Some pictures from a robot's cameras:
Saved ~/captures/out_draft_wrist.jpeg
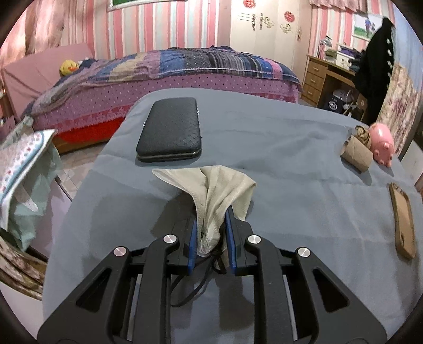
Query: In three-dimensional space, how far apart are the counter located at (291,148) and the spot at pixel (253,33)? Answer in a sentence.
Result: I'd say 253.0 centimetres.
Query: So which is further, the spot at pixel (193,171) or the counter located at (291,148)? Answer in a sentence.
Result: The counter located at (291,148) is farther.
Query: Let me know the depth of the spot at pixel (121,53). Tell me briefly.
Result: Close to 188.9 centimetres.
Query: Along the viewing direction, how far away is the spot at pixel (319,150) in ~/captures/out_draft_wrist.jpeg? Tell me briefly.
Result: Depth: 21.4 centimetres.
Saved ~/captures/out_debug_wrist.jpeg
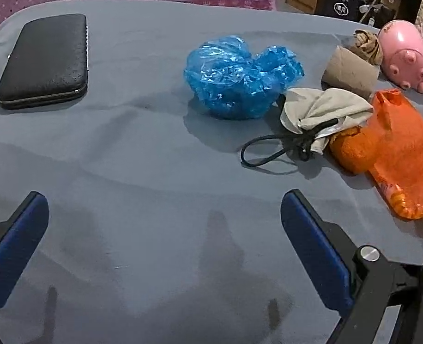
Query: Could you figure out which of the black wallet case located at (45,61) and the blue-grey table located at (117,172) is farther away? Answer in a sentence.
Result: The black wallet case sits farther back.
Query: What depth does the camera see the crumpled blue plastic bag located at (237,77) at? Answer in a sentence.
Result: The crumpled blue plastic bag located at (237,77) sits about 19.1 centimetres away.
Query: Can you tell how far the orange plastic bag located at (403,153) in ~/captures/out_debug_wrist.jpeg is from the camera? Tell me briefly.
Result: About 19.6 centimetres.
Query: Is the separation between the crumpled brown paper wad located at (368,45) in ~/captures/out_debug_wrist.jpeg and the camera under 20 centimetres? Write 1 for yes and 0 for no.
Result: 0
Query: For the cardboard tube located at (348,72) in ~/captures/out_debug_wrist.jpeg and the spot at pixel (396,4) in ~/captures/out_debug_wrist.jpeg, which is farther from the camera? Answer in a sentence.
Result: The spot at pixel (396,4) in ~/captures/out_debug_wrist.jpeg is the farther one.
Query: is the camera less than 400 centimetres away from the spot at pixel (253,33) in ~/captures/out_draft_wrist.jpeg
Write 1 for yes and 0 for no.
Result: 1
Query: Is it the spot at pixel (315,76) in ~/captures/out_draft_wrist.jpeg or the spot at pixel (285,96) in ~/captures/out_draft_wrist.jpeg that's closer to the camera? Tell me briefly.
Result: The spot at pixel (285,96) in ~/captures/out_draft_wrist.jpeg, it seems.
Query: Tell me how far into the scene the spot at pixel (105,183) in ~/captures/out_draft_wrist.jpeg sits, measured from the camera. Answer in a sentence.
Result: It's about 15.6 centimetres away.
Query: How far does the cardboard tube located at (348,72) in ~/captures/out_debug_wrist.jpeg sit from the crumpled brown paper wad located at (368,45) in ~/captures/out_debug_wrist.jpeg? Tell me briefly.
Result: Around 10.1 centimetres.
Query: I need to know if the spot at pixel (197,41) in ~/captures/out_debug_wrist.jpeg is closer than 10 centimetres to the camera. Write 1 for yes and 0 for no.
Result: 0
